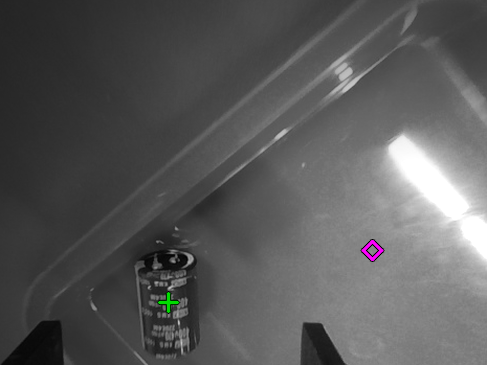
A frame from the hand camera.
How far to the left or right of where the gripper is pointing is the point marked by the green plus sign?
Left 7mm.

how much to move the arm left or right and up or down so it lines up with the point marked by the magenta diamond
Right 87mm and up 32mm.

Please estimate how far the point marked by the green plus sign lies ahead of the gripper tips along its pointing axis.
15mm.

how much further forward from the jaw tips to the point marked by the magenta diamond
28mm.

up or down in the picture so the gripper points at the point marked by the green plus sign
Up.

